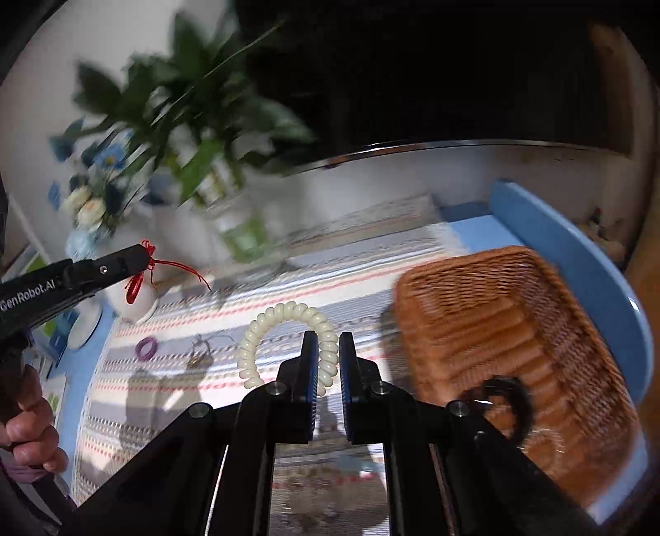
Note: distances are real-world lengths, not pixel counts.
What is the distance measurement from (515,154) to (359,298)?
446mm

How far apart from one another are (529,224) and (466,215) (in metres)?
0.13

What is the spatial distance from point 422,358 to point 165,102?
0.40 meters

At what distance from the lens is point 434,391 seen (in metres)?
0.16

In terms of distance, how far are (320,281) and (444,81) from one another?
1.077ft

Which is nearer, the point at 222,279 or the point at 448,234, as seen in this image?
the point at 448,234

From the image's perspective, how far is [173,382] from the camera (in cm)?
28.5

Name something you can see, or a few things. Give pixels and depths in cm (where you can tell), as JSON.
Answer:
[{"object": "blue table", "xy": [578, 264]}, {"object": "small purple coil band", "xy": [147, 349]}, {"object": "brown wicker basket", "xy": [495, 322], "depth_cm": 23.8}, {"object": "cream spiral coil band", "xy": [285, 342]}, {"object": "striped table runner", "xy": [256, 297], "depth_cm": 37.8}]

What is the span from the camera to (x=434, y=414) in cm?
6.7

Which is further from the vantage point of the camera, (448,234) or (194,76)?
(448,234)

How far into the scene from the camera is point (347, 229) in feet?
1.48

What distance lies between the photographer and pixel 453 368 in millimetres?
215

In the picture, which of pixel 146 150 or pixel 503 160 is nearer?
pixel 146 150

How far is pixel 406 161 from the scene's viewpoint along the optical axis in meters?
0.39

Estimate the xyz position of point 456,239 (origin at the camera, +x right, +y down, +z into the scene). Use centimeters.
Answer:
(20.9, -5.7, 37.6)

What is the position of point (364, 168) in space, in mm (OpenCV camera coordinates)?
(61, -178, 397)

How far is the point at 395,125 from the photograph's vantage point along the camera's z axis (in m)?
0.26

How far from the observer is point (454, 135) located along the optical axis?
0.26m
